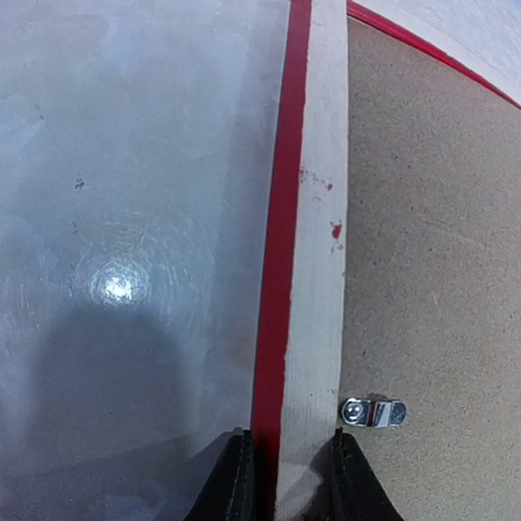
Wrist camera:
Guess how far the rail located at (316, 272) is from the lens. (in cm)
9.6 centimeters.

If you want to line up with the metal clip located at (372, 413), is it a left or a right move?
Right.

Measure the sideways offset of the rail located at (316, 272) from the jaws. (in cm)
Right by 0.7 centimeters.

Along the viewing direction, how far away is the metal clip located at (372, 413) (cm)?
10.6 centimeters.

